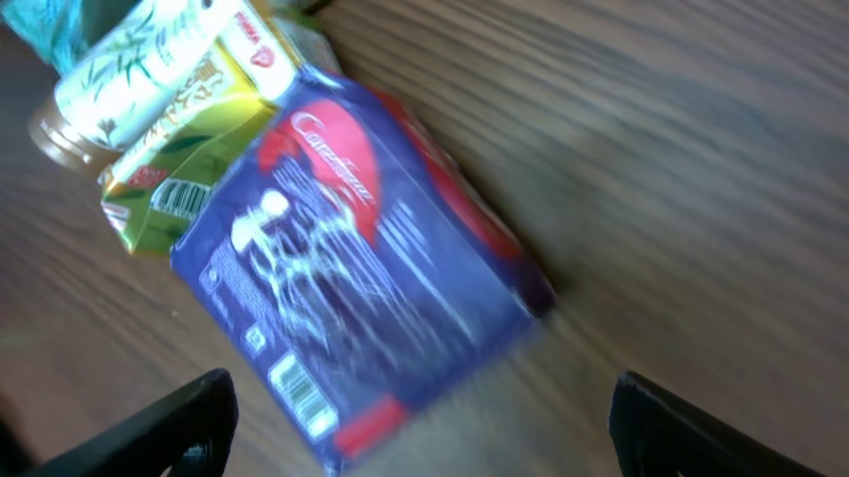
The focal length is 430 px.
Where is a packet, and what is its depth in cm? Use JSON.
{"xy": [369, 285], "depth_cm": 15.7}
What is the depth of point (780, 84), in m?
0.156
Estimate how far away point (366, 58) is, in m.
0.212
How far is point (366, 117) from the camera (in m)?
0.153
